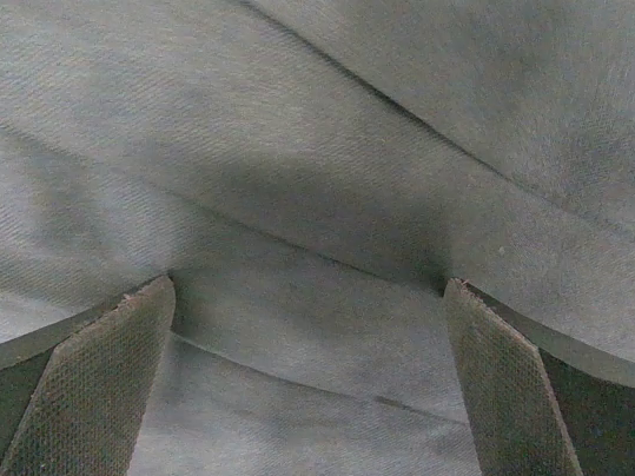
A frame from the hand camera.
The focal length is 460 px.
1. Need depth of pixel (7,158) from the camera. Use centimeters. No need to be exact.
About 13 cm.
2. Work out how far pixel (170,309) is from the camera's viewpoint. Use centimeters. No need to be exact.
About 15 cm.
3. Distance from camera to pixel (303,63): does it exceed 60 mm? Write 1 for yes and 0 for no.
1
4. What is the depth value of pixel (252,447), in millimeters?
About 182 mm.
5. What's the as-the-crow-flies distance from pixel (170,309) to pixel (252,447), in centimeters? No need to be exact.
About 7 cm.
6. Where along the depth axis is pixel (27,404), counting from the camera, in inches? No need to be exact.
About 3 in.
